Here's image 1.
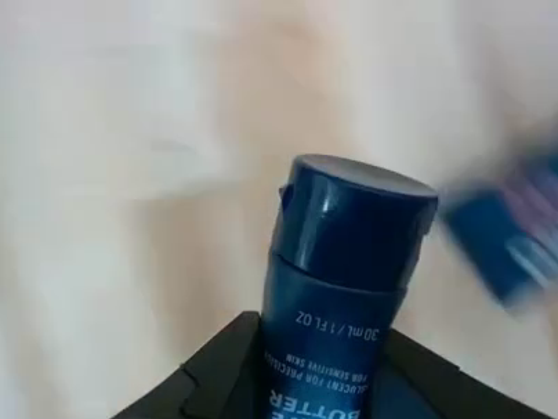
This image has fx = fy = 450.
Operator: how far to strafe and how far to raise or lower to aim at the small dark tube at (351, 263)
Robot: Slide 0.005m to the right and 0.028m up.
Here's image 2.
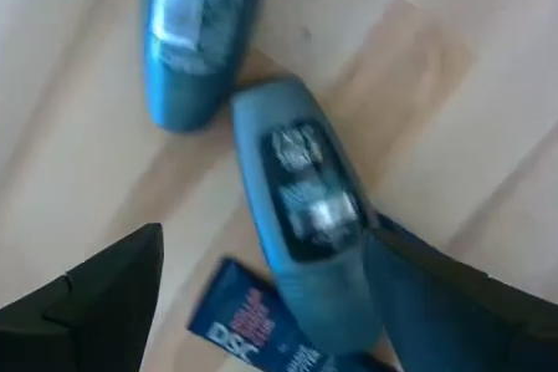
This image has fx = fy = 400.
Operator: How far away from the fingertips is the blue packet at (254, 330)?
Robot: Close to 0.126m.
